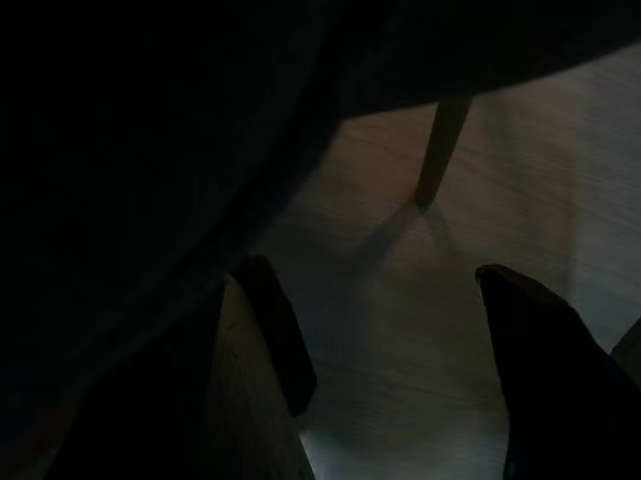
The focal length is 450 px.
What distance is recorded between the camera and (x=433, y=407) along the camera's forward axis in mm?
412

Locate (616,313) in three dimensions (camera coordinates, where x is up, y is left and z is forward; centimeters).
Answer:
(-7.4, -29.7, 45.1)

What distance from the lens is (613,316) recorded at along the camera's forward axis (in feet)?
1.48

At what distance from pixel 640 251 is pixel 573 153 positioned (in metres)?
0.12

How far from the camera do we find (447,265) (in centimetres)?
42.6

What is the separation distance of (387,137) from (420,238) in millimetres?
101

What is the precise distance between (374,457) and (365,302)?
0.14 metres

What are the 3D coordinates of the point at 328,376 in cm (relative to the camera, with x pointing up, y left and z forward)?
(-12.0, -0.7, 39.5)

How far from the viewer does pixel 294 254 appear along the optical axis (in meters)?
0.40

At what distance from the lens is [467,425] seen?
412 millimetres

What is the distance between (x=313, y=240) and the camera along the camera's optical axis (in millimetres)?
403

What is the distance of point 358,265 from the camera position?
410mm

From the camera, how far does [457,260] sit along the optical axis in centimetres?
42.8

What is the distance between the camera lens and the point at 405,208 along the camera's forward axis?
0.42 metres

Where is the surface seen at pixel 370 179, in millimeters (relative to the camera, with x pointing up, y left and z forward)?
(57, -46, 418)

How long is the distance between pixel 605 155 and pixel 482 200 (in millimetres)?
157

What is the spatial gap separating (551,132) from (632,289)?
7.11 inches

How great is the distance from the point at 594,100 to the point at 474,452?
15.15 inches
